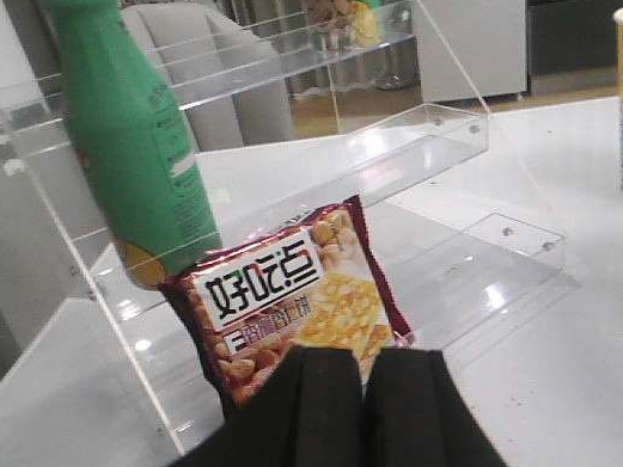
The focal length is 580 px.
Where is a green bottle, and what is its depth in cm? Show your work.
Position in the image: (124, 124)
Opposite edges: (76, 151), (179, 110)
Size in the image = √((179 − 76)² + (151 − 110)²) = 111 px
True size ≈ 6.1 cm
Distance from the camera = focal length × true size ÷ size in the image = 580 × 6.1 ÷ 111 = 31.9 cm
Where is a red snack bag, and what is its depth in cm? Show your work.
Position in the image: (306, 283)
Opposite edges: (199, 354), (383, 276)
Size in the image = √((383 − 199)² + (354 − 276)²) = 200 px
True size ≈ 13.5 cm
Distance from the camera = focal length × true size ÷ size in the image = 580 × 13.5 ÷ 200 = 39.1 cm
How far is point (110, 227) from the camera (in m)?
0.364
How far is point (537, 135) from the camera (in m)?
0.789
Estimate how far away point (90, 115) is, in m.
0.326
